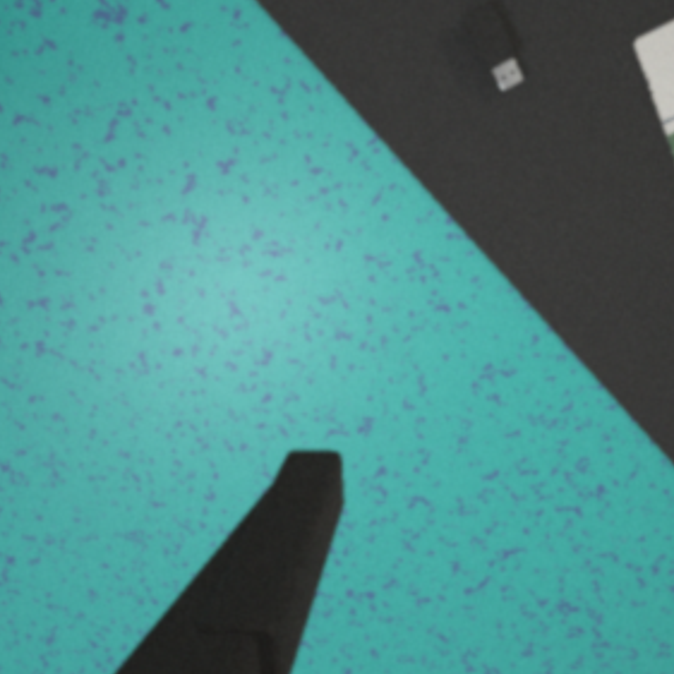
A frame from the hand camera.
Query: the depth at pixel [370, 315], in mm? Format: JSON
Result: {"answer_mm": 385}
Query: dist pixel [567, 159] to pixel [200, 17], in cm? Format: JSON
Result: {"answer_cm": 20.8}
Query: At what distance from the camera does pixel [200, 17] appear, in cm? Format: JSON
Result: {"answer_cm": 33.1}
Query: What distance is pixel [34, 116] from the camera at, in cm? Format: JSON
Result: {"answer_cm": 37.6}
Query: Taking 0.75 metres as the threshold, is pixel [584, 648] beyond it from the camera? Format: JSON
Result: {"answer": false}
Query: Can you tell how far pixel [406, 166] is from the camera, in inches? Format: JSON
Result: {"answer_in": 13.3}
